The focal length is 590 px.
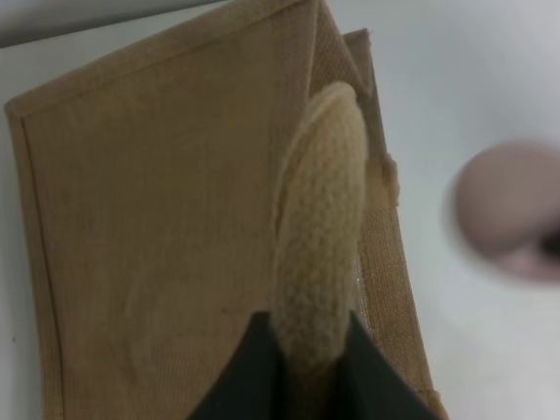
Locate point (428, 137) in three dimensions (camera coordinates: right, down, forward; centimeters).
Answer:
(8.3, -4.1, 33.9)

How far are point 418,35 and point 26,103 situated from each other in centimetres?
23.3

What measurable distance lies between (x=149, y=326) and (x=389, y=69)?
0.637ft

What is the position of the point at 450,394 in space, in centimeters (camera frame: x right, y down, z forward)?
(8.8, 9.5, 31.4)

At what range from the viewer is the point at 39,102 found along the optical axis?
0.359 meters

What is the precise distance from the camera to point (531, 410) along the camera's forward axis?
0.316 m

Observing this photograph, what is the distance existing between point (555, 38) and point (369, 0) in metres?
0.107

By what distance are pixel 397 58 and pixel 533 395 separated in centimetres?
19.6

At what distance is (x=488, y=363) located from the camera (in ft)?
1.047

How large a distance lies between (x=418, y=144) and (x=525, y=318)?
10.9 centimetres

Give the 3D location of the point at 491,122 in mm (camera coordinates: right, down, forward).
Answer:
(119, -49, 340)

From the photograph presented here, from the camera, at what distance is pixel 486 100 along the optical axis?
1.122 feet

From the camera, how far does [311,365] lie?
0.088 meters

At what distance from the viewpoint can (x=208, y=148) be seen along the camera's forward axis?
1.059ft

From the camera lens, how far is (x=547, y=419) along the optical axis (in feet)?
1.036

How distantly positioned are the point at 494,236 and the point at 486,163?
0.134ft

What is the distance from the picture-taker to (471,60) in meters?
0.344

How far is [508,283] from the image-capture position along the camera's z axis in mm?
327
